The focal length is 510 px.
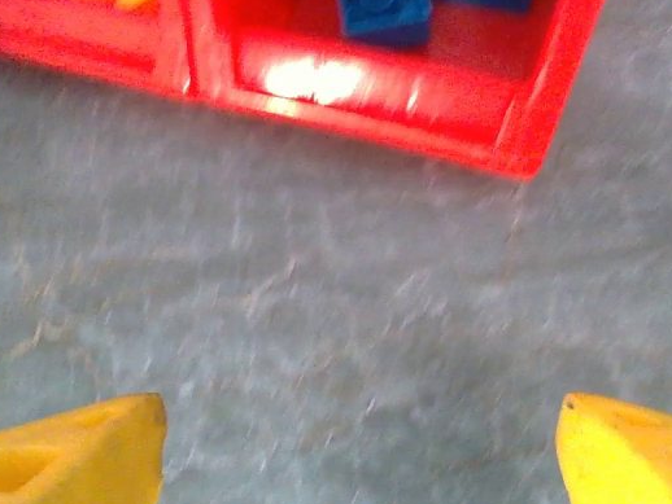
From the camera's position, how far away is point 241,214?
0.20m

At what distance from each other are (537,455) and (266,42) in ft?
0.53

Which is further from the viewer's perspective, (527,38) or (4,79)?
(4,79)

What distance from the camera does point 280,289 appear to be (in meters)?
0.20

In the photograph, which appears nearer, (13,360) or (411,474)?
(411,474)

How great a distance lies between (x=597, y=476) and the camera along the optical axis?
0.08m

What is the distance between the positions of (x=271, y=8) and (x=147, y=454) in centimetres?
16.4

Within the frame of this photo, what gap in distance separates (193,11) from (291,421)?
143 millimetres

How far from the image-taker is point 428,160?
19.3cm

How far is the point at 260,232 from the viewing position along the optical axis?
20.0cm

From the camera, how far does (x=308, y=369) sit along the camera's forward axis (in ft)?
0.61

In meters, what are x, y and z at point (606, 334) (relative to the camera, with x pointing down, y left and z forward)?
(0.029, -0.093, 0.171)

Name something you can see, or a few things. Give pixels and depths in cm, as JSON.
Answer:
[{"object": "blue bin", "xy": [369, 114], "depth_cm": 16.5}]

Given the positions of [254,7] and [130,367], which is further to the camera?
[130,367]

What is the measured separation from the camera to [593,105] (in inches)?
7.29

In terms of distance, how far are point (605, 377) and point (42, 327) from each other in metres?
0.21

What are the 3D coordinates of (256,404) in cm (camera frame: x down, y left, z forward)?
(5.6, 2.9, 18.8)

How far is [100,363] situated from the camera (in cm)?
20.2
